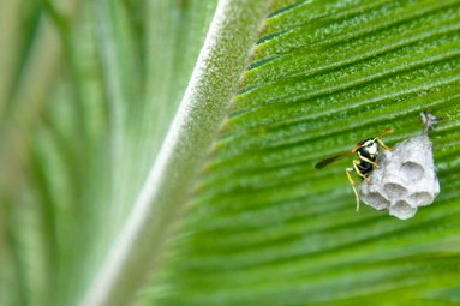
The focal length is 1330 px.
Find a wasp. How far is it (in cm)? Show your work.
Pixel: (362, 159)
Edge pixels: (345, 173), (392, 131)
Apparent span = sqrt((392 - 345)^2 + (173 - 131)^2) = 63 px
True span ≈ 1.3 cm
Depth = focal length * true span / apparent span = 1330 * 1.3 / 63 = 27.4 cm
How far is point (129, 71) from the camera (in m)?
0.334
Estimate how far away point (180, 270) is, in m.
0.345
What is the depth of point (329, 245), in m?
0.322
